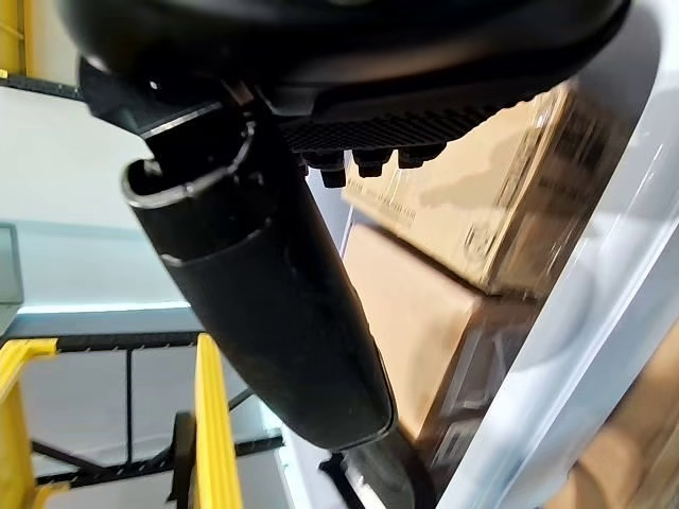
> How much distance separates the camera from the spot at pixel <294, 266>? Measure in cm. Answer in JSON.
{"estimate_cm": 5.6}
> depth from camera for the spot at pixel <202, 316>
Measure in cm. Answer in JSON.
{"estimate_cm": 6.0}
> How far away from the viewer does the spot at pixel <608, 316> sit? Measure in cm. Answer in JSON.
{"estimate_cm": 13.7}
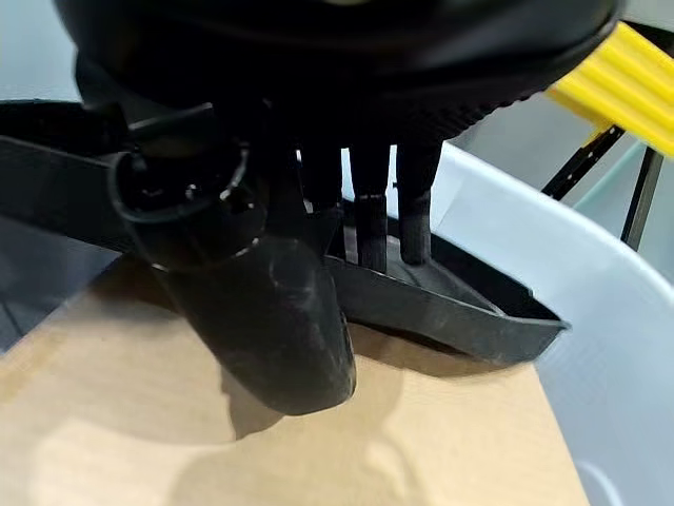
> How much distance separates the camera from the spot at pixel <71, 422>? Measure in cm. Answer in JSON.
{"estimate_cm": 9.0}
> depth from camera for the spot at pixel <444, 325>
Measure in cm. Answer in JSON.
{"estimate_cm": 13.9}
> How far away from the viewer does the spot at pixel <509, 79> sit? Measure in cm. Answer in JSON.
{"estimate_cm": 5.2}
